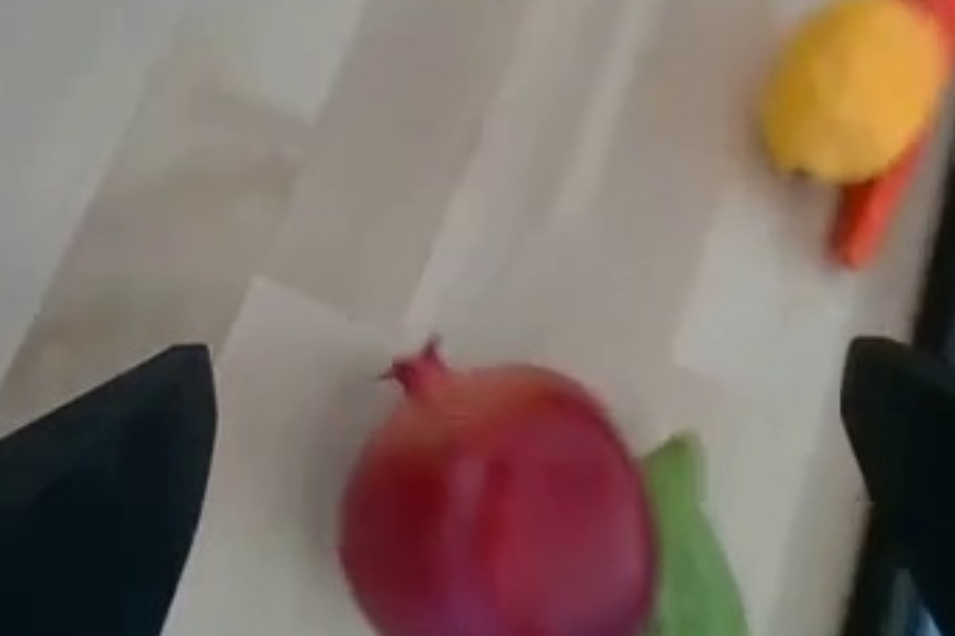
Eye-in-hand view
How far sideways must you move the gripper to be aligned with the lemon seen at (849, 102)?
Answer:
12.8 centimeters to the right.
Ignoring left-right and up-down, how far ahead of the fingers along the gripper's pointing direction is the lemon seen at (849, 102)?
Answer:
20.3 centimeters.
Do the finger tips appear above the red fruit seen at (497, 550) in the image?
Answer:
Yes.
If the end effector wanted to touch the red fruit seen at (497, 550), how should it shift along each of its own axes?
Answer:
0.3 centimeters to the right; 7.9 centimeters down; 6.8 centimeters forward.
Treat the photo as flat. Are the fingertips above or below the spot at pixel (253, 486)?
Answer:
Above.
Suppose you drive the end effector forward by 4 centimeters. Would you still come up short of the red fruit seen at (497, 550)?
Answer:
Yes.
